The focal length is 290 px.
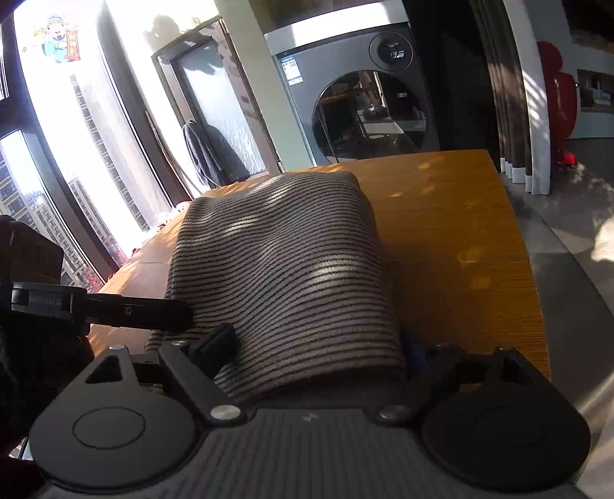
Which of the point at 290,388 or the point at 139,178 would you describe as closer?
the point at 290,388

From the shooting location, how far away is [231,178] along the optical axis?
4.933 feet

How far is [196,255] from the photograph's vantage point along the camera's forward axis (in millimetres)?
179

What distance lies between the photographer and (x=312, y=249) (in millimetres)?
156

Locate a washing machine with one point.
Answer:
(368, 100)

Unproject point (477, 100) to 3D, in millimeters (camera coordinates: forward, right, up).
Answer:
(982, 759, 728)

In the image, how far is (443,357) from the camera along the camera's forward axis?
0.265ft

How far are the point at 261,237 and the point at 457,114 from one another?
4.235 ft

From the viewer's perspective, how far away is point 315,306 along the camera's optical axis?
0.134 m

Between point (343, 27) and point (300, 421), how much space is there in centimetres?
135.6

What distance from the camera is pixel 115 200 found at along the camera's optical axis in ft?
3.640

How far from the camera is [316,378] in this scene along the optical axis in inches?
4.55

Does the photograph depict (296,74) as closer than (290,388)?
No

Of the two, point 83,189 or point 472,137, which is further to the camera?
point 472,137

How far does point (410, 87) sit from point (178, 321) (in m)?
1.269

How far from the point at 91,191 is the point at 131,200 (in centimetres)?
27.0

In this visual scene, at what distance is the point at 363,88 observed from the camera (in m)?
1.067

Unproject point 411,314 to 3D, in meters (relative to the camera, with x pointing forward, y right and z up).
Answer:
(0.203, 0.076, -0.039)
